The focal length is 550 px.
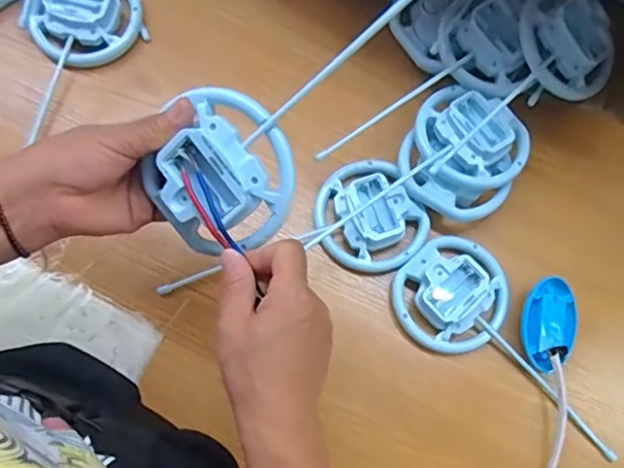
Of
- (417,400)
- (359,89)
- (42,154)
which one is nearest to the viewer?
(42,154)

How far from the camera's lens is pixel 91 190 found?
0.37 m

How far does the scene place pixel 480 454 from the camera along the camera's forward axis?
17.90 inches

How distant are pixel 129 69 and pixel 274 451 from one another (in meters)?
0.45

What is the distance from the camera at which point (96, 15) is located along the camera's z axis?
1.885 ft

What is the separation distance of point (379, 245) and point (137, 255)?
0.22 metres

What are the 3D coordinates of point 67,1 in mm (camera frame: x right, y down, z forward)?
(-235, -219, 584)

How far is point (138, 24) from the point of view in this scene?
1.952 ft

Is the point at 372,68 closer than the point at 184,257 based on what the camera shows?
No

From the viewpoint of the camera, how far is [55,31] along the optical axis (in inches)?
23.02

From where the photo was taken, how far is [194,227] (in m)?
0.39

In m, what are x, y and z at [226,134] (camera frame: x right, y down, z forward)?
(-0.053, -0.059, 0.361)

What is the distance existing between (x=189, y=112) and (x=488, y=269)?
0.29 meters

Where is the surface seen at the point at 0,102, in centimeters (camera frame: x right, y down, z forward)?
(-30.2, -12.2, 57.4)

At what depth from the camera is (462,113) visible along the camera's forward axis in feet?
1.69

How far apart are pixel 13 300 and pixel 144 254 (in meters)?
0.12

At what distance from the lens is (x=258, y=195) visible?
360 millimetres

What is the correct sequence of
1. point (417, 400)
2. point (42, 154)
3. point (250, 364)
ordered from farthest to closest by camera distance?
point (417, 400), point (42, 154), point (250, 364)

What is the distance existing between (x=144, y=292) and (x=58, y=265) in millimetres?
81

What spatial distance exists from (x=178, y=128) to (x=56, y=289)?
23.2 cm

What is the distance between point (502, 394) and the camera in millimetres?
472

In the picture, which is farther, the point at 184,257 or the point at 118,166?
the point at 184,257

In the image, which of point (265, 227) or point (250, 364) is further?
point (265, 227)
